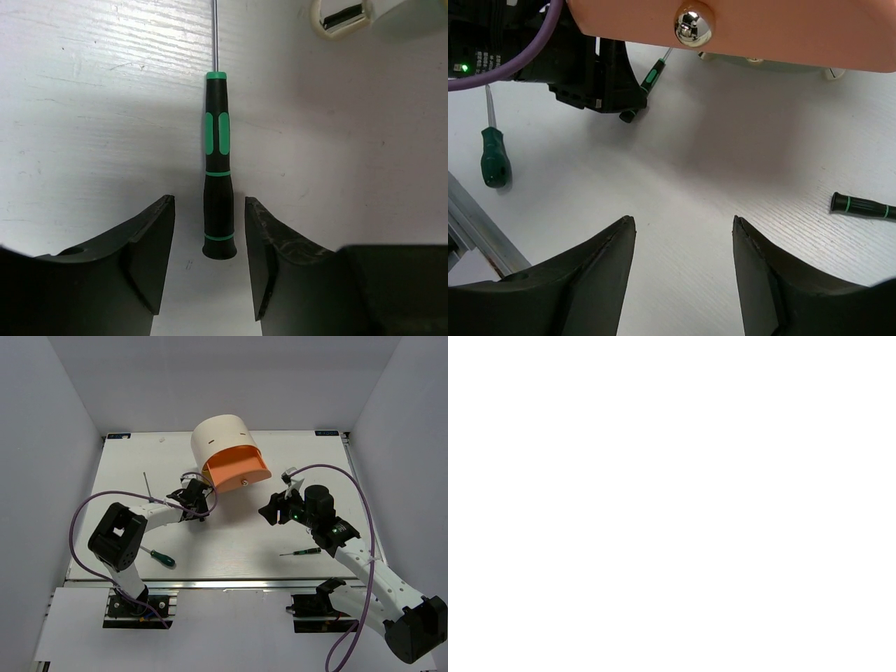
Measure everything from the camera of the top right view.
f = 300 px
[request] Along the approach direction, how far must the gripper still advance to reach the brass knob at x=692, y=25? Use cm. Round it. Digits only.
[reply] 8
